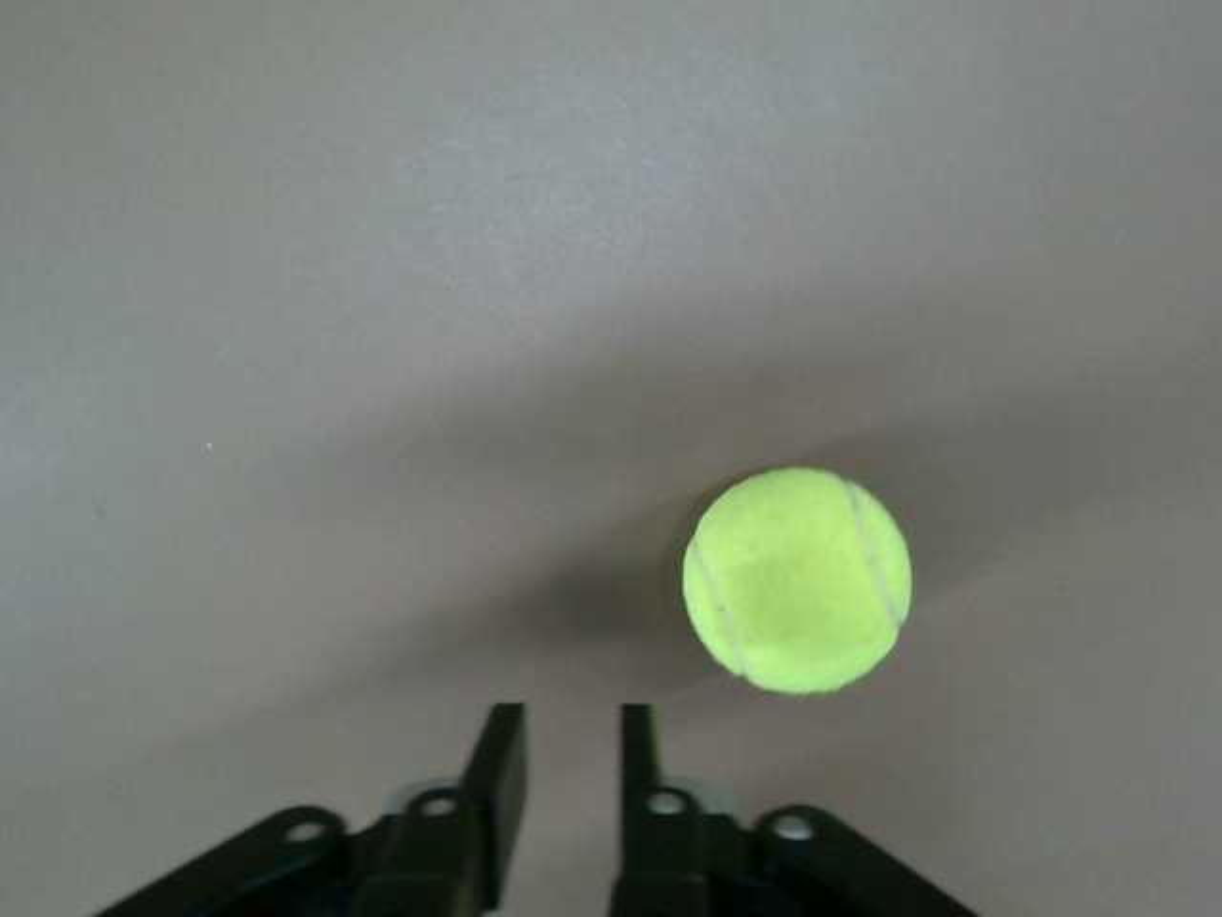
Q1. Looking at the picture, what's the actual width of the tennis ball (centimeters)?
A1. 6.4 cm or so.

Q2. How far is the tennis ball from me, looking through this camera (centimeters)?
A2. Its depth is about 20.0 cm.

